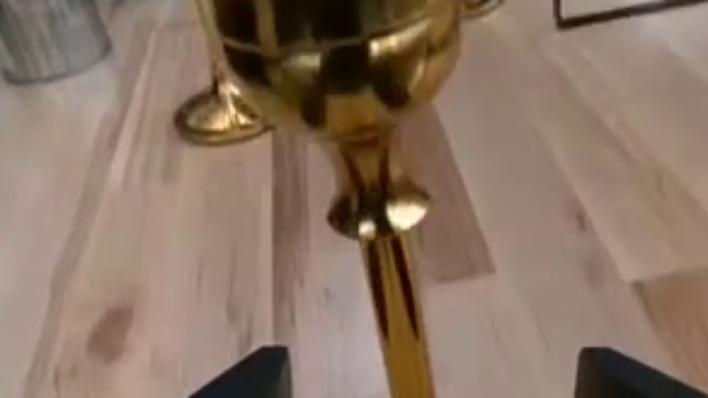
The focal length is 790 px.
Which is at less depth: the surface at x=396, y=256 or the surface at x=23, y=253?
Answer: the surface at x=396, y=256
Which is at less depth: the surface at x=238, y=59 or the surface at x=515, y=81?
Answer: the surface at x=238, y=59
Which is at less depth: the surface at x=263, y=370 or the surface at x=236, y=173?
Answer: the surface at x=263, y=370
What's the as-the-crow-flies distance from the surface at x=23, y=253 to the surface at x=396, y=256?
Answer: 33 centimeters
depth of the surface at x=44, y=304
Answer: 34 centimeters
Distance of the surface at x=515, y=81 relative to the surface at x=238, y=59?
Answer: 38 centimeters
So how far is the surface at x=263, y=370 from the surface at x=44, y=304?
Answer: 27 centimeters
